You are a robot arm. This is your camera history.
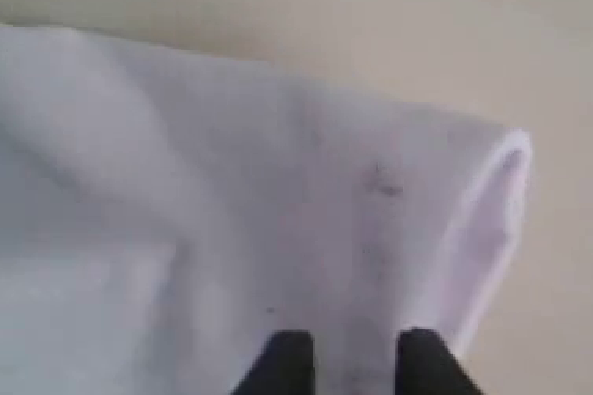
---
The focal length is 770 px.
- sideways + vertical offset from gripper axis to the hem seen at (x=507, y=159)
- Right by 36 mm, then up by 13 mm
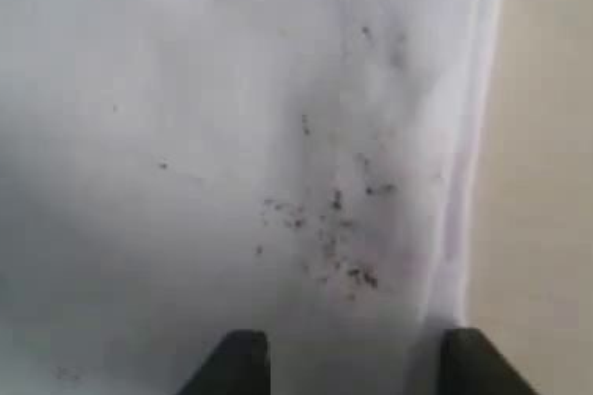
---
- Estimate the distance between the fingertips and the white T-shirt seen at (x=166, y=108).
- 58 mm
